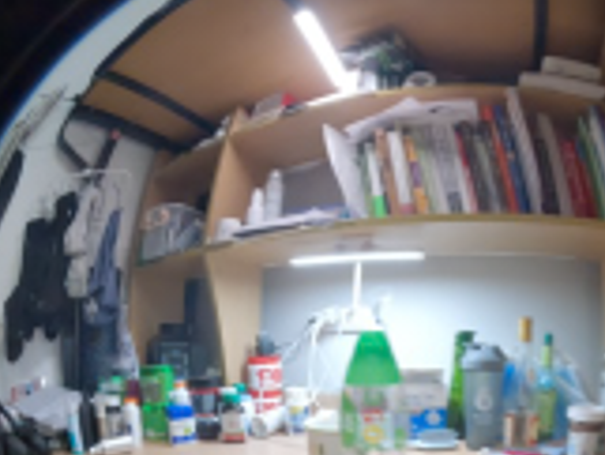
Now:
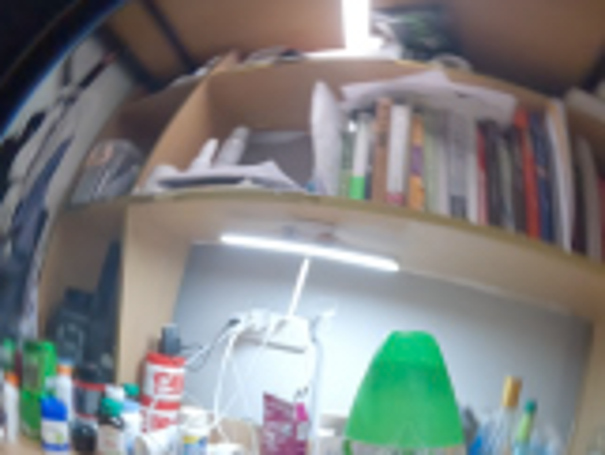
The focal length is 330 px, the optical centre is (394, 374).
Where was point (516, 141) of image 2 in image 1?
[487, 133]
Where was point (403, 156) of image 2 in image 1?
[405, 173]
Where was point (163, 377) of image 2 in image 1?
[265, 372]
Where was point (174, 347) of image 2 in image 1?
[269, 349]
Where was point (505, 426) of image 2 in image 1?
[528, 357]
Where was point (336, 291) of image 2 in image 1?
[388, 279]
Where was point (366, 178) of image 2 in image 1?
[384, 197]
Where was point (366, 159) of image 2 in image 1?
[379, 182]
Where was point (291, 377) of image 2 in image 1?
hidden
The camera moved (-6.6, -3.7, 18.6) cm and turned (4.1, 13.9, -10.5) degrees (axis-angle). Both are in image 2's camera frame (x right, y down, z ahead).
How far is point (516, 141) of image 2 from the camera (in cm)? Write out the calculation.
Match in image 1: (487, 133)
Lens distortion: too large to triangulate
Estimated depth ~ 42.8 cm
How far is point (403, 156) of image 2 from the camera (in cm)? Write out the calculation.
Match in image 1: (405, 173)
Lens distortion: too large to triangulate
Estimated depth ~ 42.0 cm
